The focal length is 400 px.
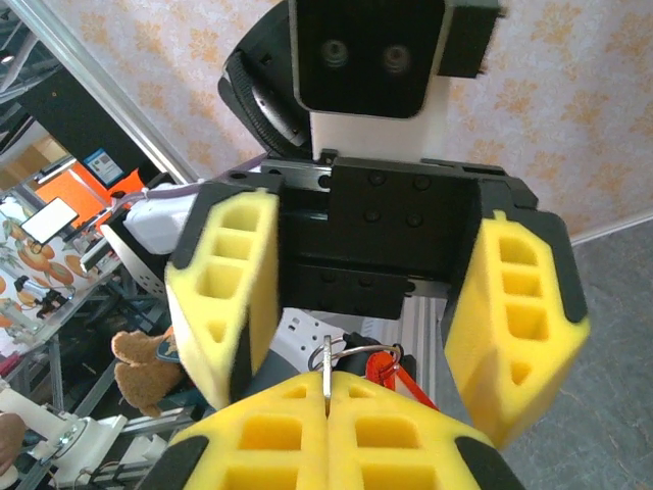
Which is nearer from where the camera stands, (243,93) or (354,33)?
(354,33)

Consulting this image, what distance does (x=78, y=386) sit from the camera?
9.589ft

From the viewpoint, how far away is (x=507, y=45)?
525 millimetres

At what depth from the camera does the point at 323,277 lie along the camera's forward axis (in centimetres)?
16.4

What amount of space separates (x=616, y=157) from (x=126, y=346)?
0.92m

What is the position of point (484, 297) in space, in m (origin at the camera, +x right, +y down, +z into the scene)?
(0.043, 0.016, 0.112)

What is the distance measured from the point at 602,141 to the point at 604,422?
38.9 cm

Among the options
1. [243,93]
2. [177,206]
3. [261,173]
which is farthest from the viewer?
[177,206]

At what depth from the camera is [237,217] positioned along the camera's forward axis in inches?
4.95

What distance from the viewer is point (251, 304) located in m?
0.11

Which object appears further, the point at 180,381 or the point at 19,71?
the point at 19,71

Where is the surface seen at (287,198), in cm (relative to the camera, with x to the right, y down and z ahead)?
(-1.7, -1.7, 15.6)

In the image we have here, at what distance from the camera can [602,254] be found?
1.787ft

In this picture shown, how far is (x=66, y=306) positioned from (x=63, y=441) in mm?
2619

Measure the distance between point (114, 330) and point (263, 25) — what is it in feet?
11.61

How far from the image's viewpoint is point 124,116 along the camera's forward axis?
680 millimetres

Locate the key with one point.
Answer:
(324, 359)

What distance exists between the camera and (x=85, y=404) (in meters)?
2.75
